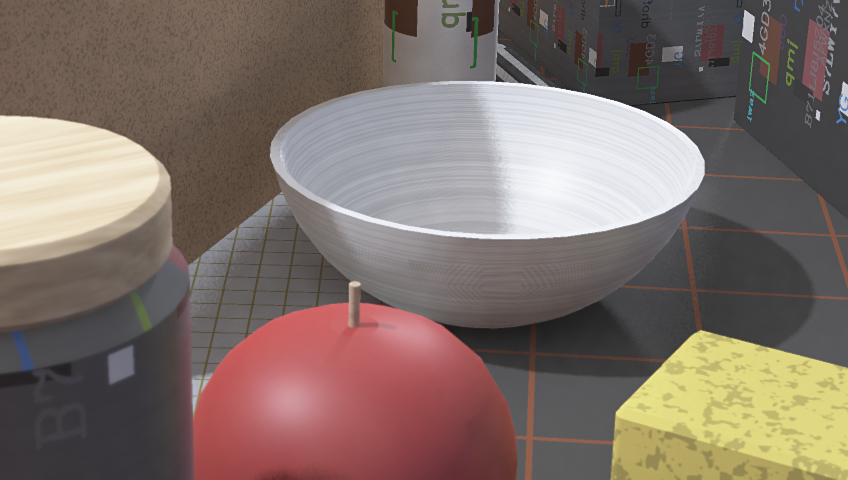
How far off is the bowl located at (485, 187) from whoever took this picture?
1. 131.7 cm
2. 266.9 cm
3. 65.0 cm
3. 65.0 cm

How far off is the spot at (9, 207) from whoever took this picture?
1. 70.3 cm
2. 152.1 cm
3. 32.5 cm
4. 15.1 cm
3. 32.5 cm

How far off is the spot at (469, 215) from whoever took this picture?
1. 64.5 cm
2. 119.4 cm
1. 64.5 cm

